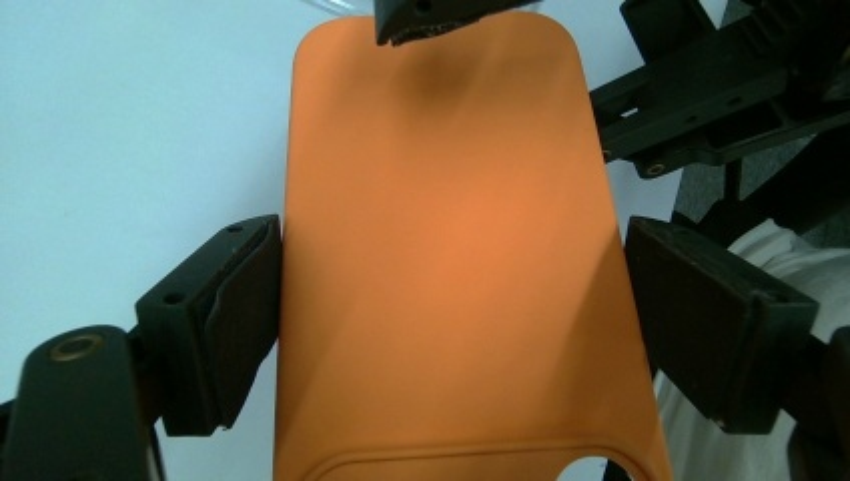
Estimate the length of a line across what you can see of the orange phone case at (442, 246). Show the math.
True size: about 6.8 cm
Edge pixels: (285, 246), (620, 246)
Size in the image = 620 - 285 = 335 px
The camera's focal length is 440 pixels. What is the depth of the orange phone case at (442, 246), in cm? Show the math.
Distance from the camera = focal length * true size / size in the image = 440 * 6.8 / 335 = 8.9 cm
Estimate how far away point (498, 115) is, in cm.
9.8
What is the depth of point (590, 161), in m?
0.094
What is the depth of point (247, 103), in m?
0.219
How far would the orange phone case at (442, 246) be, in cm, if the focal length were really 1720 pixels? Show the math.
Distance from the camera = focal length * true size / size in the image = 1720 * 6.8 / 335 = 34.9 cm
